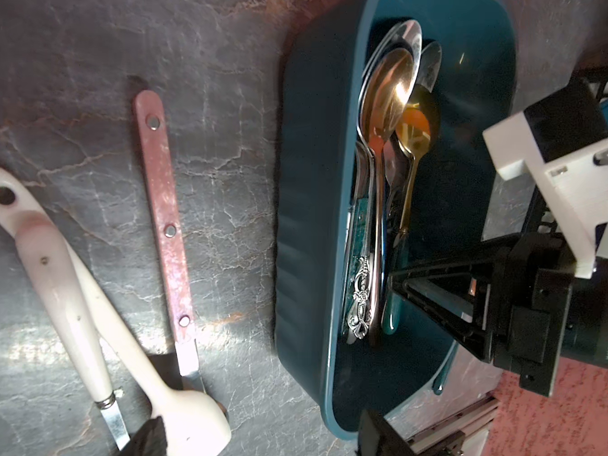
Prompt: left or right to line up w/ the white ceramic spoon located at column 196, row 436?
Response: That's left.

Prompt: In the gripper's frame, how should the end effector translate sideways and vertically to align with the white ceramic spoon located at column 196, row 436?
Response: It's 3.7 centimeters to the left and 6.8 centimeters down in the gripper's frame.

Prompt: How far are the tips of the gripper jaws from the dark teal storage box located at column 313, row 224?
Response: It's 9.1 centimeters.

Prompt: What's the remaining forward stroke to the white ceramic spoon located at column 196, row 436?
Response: 4.6 centimeters more.

